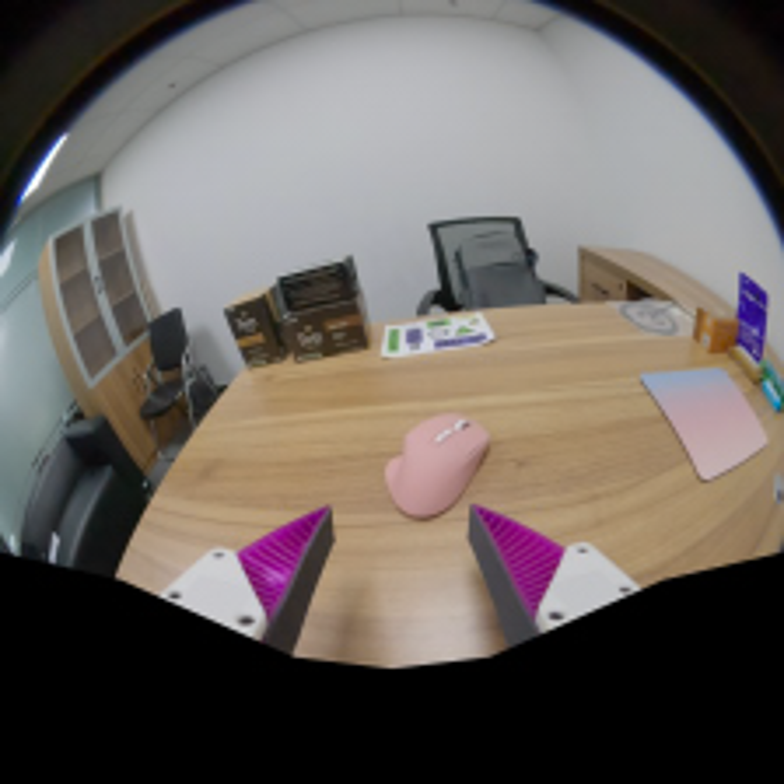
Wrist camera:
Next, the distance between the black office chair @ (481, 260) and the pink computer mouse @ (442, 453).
Approximately 1.025 m.
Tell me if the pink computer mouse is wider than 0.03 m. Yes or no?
Yes.
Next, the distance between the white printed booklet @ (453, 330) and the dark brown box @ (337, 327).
I'd say 0.211 m.
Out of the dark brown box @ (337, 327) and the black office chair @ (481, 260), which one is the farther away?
The black office chair.
